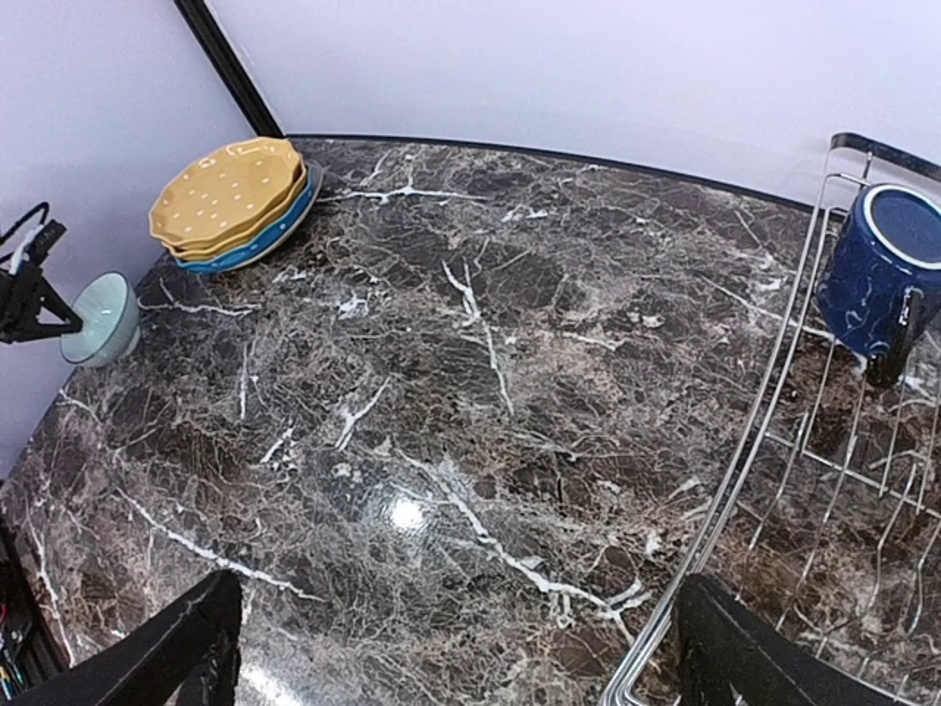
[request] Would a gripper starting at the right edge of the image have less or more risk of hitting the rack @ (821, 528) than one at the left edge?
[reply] more
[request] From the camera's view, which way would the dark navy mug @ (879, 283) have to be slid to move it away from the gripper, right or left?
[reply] right
